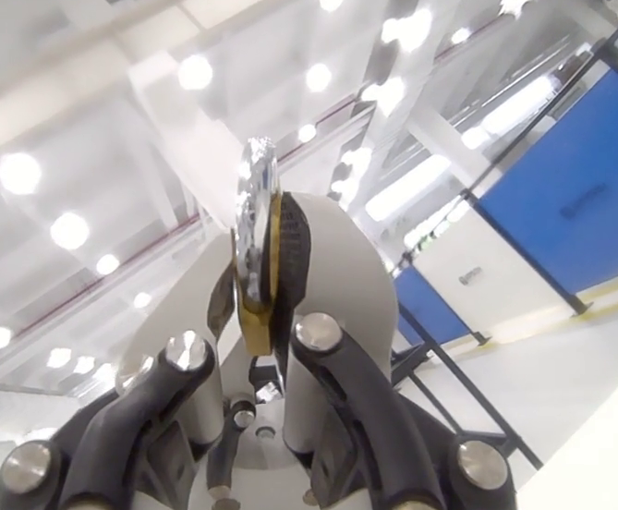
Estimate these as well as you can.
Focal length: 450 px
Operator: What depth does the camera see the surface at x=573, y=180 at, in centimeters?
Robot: Roughly 255.9 centimeters.
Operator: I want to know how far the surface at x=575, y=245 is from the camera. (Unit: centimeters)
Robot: Roughly 279.2 centimeters.
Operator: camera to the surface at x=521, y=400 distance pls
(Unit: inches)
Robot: Roughly 103.5 inches.
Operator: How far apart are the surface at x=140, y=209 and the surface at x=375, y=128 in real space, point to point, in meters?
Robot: Roughly 3.418 meters.
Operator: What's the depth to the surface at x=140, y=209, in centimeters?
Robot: Roughly 507.5 centimeters.
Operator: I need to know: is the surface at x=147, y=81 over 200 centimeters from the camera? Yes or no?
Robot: Yes.
